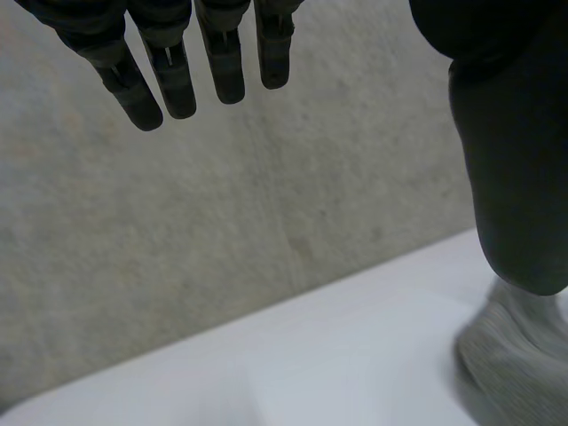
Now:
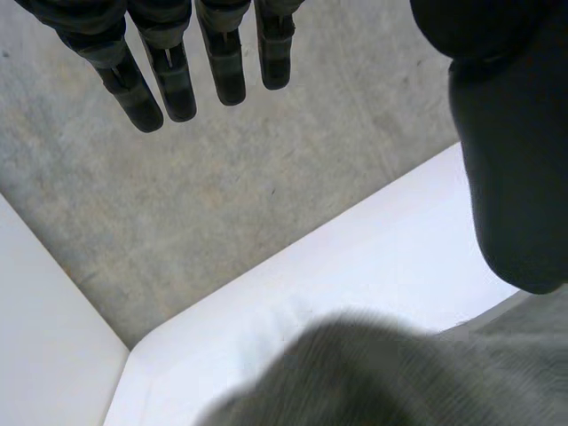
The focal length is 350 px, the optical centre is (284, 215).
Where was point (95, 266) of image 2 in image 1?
out of view
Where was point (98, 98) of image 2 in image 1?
[43, 173]
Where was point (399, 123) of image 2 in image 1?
[312, 247]
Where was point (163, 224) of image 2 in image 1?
[72, 297]
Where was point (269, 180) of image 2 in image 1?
[184, 275]
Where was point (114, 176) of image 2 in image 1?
[37, 244]
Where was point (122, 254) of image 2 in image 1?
[21, 317]
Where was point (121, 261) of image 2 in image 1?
[17, 324]
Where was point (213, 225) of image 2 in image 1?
[120, 306]
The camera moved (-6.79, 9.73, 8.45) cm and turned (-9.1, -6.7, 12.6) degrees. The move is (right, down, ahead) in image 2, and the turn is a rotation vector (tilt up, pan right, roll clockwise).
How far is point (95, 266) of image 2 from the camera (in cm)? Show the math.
Match in image 1: out of view, so can't triangulate
Estimated depth ≈ 57.2 cm
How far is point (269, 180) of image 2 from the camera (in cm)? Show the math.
Match in image 1: (184, 275)
Lens distortion: small
Corrected for the turn = (184, 275) rotated by (9.1, 6.7, -12.6) degrees = (237, 234)
Shift in y = 234 - 180 = 54 px
Pixels from centre = 234 - 215 = 19 px
Depth = (focal length * move down - pixels from centre * move ahead) / shift = (350 * 9.73 - 19 * 8.45) / 54 = (3405.5 - 160.55) / 54 = 3244.95 / 54 = 60.1 cm
